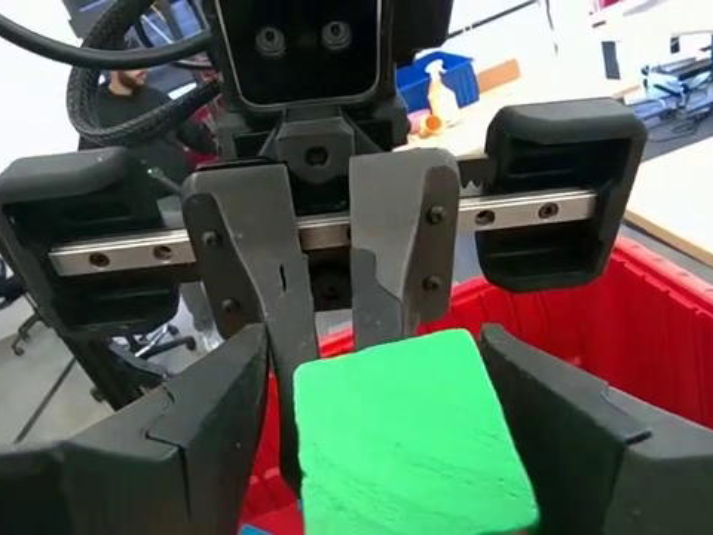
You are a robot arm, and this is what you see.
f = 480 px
Is the separation between the green block and the tool tip below 3 cm?
A. No
B. Yes
Answer:
A
